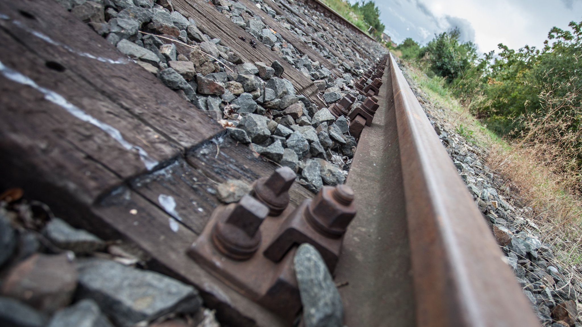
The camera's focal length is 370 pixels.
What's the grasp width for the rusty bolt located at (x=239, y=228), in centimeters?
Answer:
5.4
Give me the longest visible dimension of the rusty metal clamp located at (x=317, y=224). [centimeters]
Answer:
12.8
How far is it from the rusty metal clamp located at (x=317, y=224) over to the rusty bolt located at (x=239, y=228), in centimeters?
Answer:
9.6
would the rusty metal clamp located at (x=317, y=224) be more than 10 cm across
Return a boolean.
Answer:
false
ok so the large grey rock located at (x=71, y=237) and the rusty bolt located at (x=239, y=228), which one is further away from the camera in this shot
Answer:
rusty bolt
